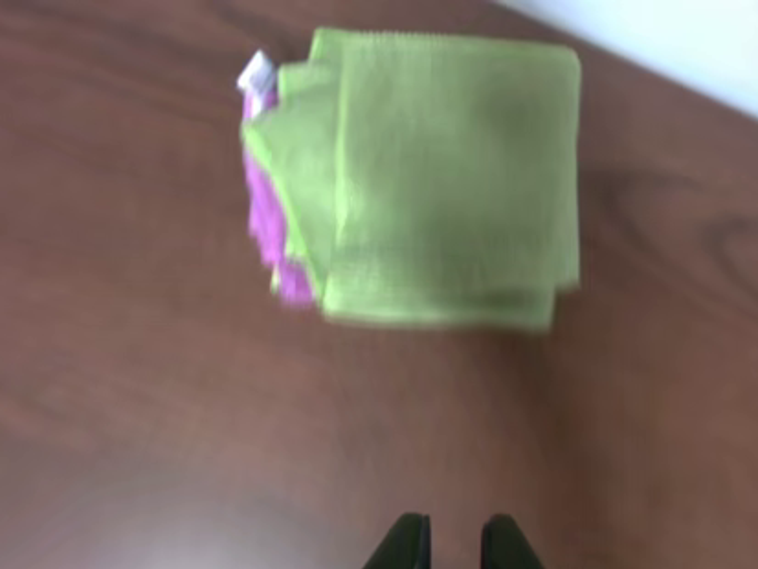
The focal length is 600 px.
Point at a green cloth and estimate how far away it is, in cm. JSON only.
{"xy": [417, 136], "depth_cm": 29.2}
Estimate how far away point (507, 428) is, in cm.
36.3
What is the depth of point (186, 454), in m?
0.326
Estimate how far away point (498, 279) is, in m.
0.317
